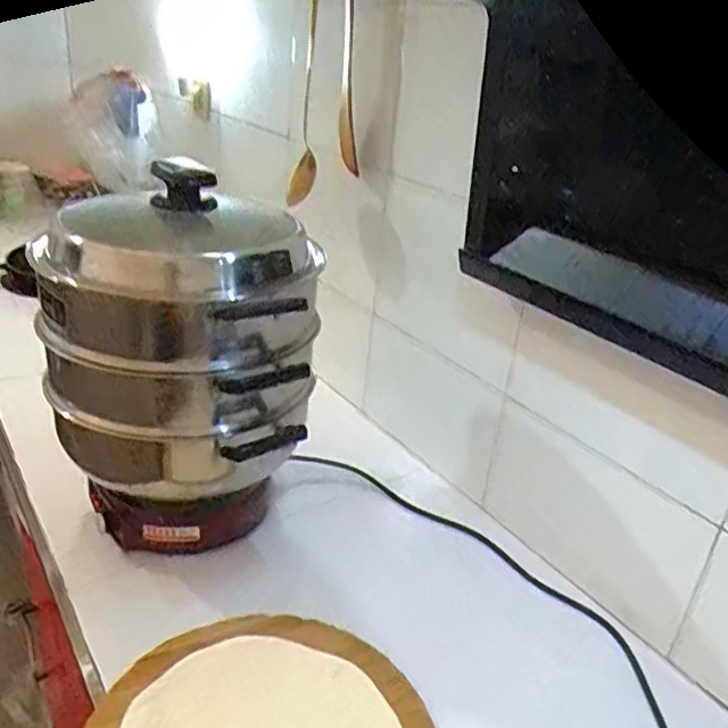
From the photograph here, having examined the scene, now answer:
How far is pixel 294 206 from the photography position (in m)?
1.137

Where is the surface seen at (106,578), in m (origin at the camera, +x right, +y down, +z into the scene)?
(-0.361, 0.300, 0.953)

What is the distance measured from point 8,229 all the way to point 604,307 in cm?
202.2

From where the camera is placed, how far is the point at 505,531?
3.483 ft

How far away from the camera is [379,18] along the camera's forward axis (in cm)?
100.4

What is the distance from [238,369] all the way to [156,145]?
113.4 cm

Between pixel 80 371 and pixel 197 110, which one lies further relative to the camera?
pixel 197 110

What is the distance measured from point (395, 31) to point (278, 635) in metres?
0.866

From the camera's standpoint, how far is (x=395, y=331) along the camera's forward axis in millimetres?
1300

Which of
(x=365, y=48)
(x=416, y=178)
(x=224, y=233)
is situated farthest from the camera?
(x=416, y=178)

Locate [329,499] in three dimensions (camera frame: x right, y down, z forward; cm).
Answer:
(-5.5, 21.5, 108.0)

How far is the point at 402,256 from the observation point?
3.983ft

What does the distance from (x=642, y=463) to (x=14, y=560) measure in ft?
4.945

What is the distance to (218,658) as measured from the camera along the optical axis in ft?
2.530

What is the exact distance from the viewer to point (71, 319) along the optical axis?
0.780m

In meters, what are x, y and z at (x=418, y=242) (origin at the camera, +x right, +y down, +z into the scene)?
(0.095, -0.214, 1.202)

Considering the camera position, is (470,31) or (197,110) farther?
(197,110)

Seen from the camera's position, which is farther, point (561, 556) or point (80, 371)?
point (561, 556)

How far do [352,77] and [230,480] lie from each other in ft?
2.082

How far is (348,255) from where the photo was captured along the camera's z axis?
121.8cm

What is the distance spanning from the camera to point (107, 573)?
3.123 feet

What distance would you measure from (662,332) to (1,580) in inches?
65.95

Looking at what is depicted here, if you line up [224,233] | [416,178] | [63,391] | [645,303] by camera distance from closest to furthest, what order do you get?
[645,303] < [63,391] < [224,233] < [416,178]
